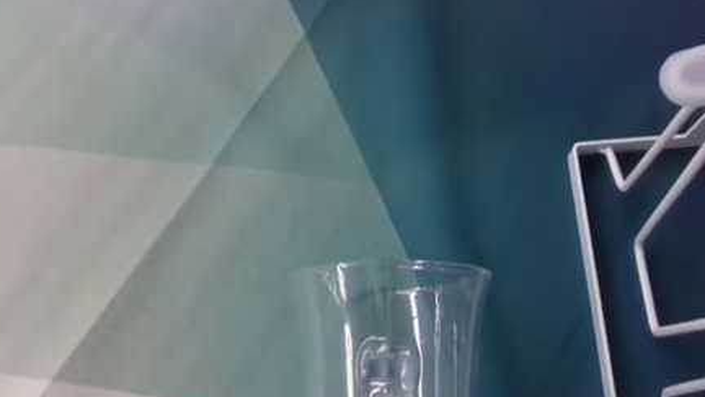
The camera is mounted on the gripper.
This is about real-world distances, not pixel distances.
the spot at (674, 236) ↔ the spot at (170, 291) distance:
257 millimetres
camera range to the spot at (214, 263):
383 millimetres
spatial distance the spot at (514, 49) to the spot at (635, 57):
66 millimetres
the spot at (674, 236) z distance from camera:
362 millimetres
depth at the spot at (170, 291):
381 millimetres
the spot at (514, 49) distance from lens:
403 millimetres
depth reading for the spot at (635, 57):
396 millimetres
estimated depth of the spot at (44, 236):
396 millimetres
